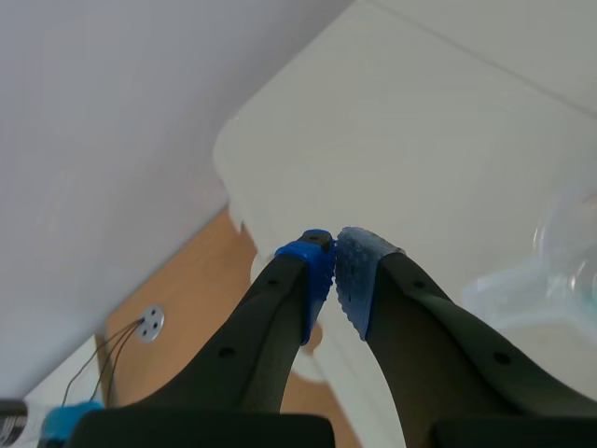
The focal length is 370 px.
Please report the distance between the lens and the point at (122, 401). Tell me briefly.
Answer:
Somewhere near 26.8 in.
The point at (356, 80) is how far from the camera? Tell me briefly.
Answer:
Maybe 15.6 in.
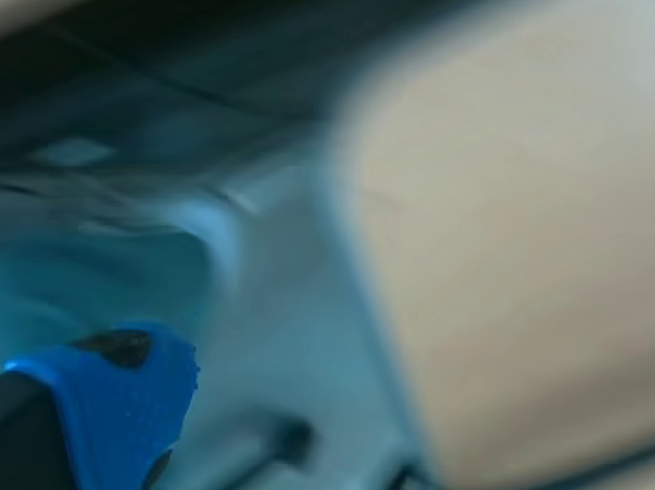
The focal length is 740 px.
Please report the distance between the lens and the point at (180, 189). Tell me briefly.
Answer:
Somewhere near 42.4 in.
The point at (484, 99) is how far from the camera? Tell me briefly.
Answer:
Maybe 11.2 in.
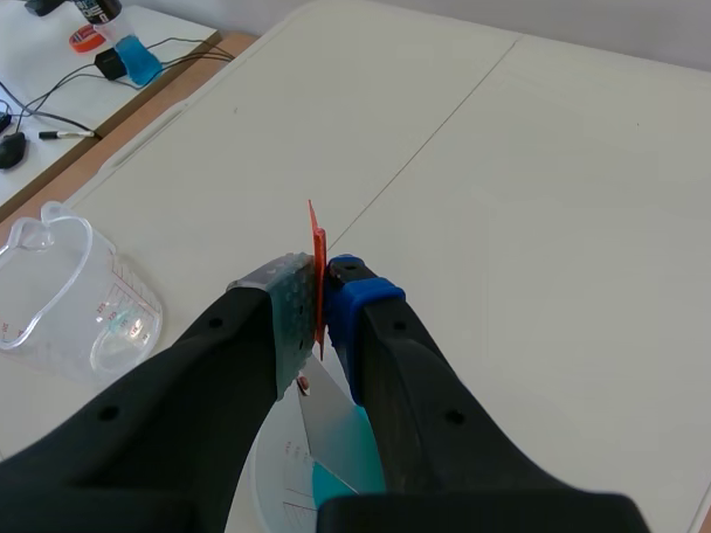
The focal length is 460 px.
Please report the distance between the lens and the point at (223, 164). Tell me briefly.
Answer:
Somewhere near 16.5 in.
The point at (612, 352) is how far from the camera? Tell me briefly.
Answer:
Maybe 10.1 in.
